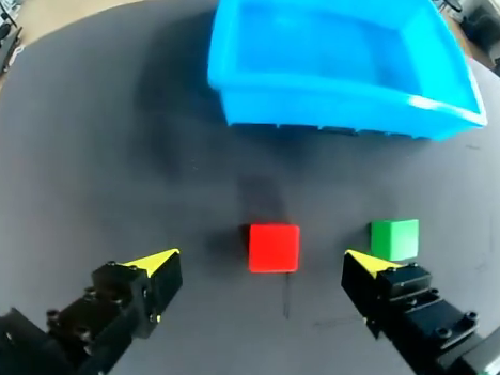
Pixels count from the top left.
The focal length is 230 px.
the on-screen vertical direction for getting the green cube @ (394, 236) to the blue plastic box @ (323, 43) is up
In this photo, the way the red cube @ (274, 241) must go, left or right, to reach the green cube @ (394, 236) is right.
With the blue plastic box @ (323, 43) as reference, camera depth of the red cube @ (274, 241): closer.
In this shot, the vertical image direction of the red cube @ (274, 241) with respect to the blue plastic box @ (323, 43) is down.
